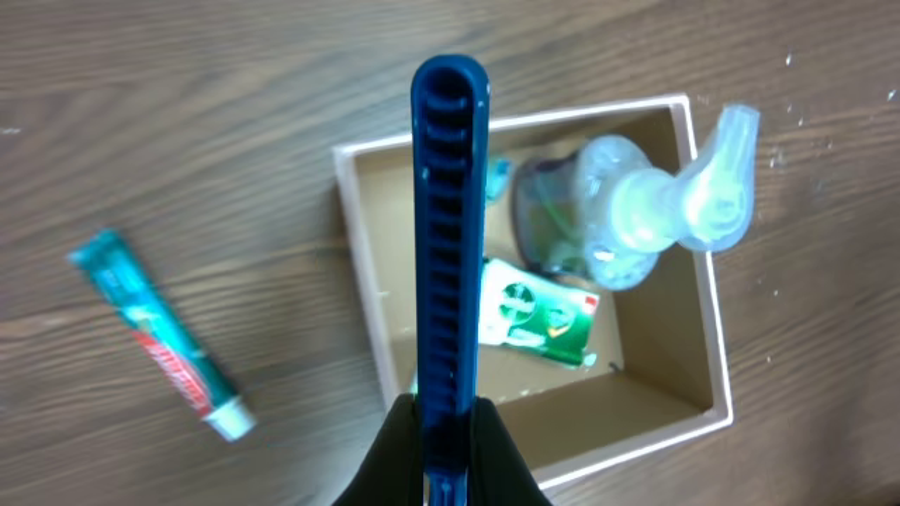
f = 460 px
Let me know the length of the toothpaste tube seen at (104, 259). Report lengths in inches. 5.9
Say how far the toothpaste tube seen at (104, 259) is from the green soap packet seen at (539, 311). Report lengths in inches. 10.6
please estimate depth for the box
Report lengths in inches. 11.9
